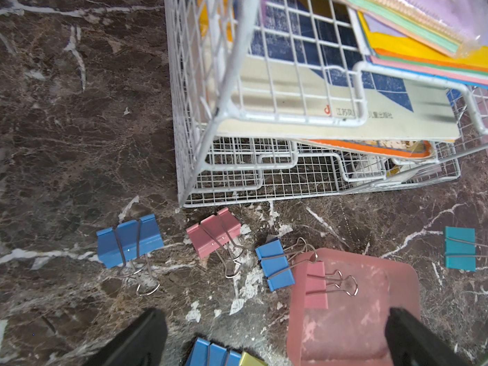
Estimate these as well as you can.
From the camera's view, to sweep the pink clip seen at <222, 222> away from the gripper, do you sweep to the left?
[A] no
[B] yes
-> B
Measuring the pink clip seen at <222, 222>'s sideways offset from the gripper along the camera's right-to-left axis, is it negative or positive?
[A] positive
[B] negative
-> A
